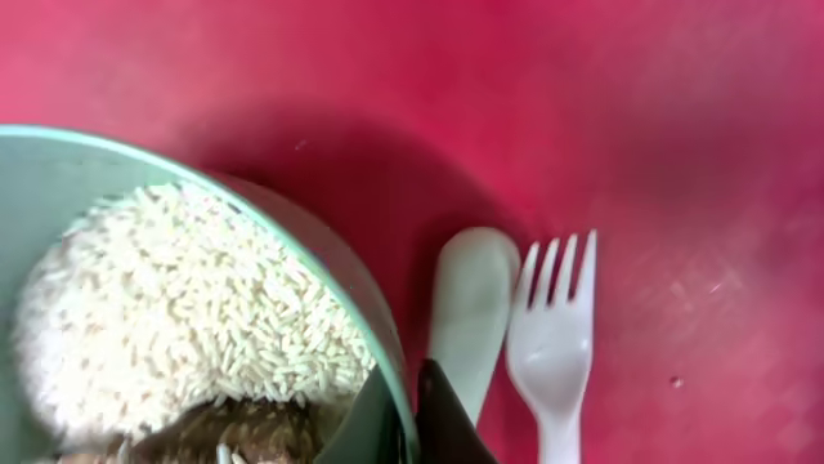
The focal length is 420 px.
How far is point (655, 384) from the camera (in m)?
0.132
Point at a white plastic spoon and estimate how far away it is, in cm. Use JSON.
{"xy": [470, 309], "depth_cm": 11.1}
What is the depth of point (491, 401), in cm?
12.4
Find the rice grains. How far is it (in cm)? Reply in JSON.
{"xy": [180, 309], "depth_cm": 10.0}
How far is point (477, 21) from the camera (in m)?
0.098
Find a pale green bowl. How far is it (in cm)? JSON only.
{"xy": [77, 181], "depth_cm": 9.2}
